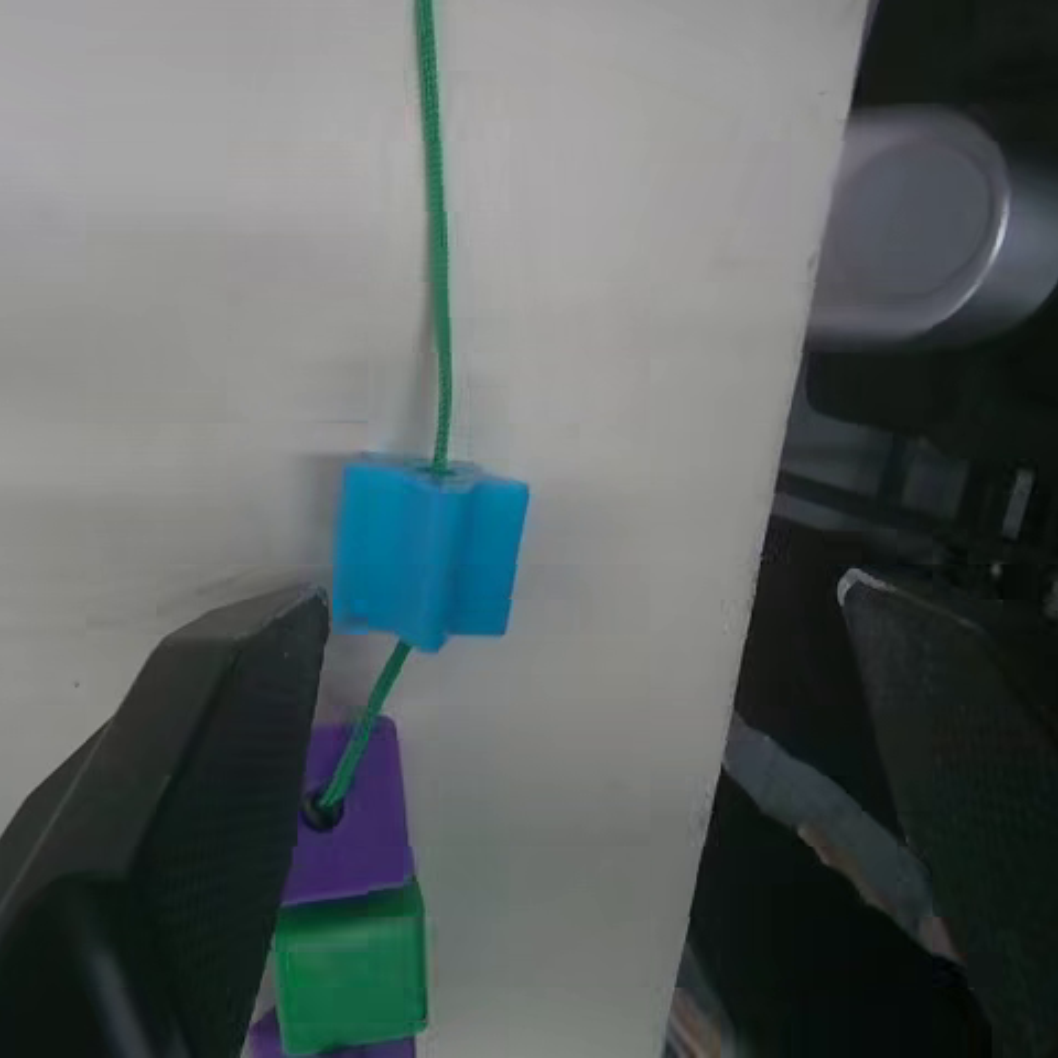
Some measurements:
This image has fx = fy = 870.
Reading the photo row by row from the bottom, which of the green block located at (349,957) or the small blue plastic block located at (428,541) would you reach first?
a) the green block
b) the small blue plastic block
a)

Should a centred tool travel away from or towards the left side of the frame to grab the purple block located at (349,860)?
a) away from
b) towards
b)

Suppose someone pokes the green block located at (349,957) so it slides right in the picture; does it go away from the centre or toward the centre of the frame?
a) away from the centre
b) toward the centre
b)

